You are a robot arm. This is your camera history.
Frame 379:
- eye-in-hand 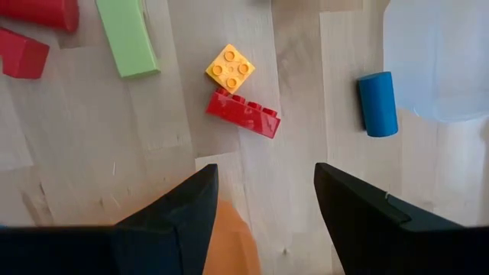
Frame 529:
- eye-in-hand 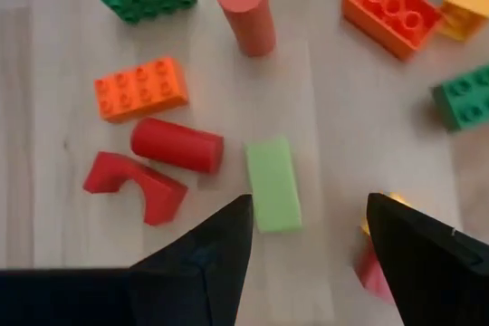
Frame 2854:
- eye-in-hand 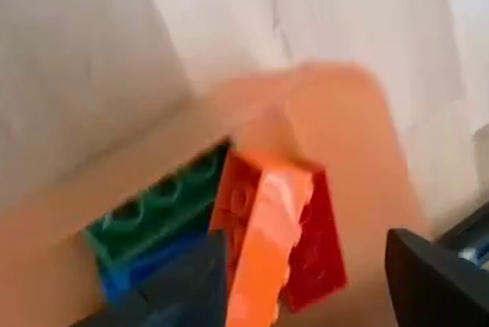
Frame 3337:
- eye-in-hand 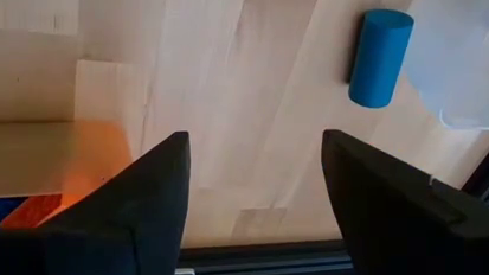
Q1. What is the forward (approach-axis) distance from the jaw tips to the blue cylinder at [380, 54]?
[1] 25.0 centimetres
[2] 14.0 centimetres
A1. [2]

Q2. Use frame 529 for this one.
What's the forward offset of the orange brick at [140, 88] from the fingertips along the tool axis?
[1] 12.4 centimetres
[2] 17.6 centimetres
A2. [1]

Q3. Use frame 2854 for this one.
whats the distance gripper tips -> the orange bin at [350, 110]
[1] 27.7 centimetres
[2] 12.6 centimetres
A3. [2]

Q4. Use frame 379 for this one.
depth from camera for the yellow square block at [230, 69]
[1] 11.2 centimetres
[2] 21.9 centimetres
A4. [2]

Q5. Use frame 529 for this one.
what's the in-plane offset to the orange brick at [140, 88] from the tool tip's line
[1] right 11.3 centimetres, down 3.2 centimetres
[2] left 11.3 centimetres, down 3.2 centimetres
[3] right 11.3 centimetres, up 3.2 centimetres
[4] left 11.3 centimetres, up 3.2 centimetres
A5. [4]

